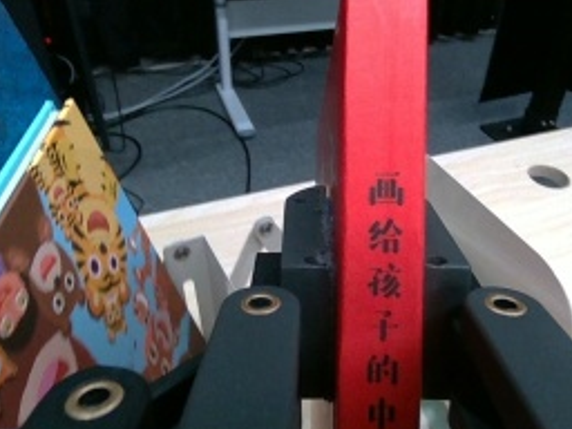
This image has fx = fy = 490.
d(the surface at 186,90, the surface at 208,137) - 1.4 feet
